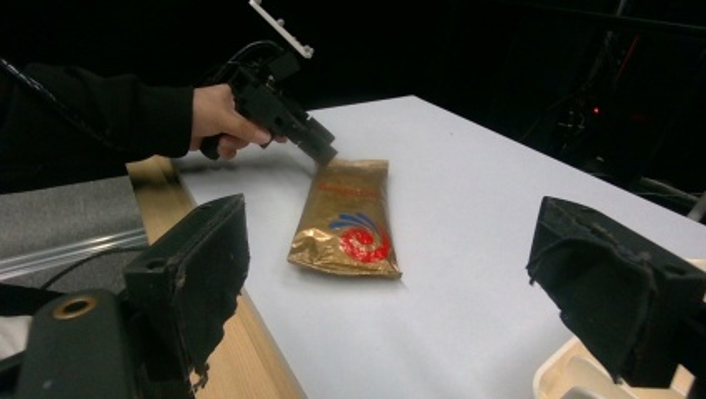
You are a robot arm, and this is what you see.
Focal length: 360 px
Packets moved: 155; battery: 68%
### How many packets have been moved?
155 packets have been moved.

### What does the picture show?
A hand holds a black gripper-like device against a shiny packet on a white table, seen between two dark gripper jaws.

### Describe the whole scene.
A gold packet with a red and blue design lies on a white tabletop with a wooden edge, while a hand from the left holds a black device at its top end. Two worn black gripper jaws frame the view, and part of a pale tray shows at the lower right. The background is mostly dark.

### From where the camera sits, does the spot at pixel column 698, row 130 lie nearer than the pouch at column 350, row 220?
No.

### Are the camera and the spot at pixel column 485, row 251 less than 45 cm apart?
Yes.

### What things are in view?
Gold packet, hand, black handheld device, white table, gripper jaws, pale tray.

### How do the spot at pixel column 460, row 333 and the spot at pixel column 125, row 258 compare, which is closer to the camera?
spot at pixel column 460, row 333

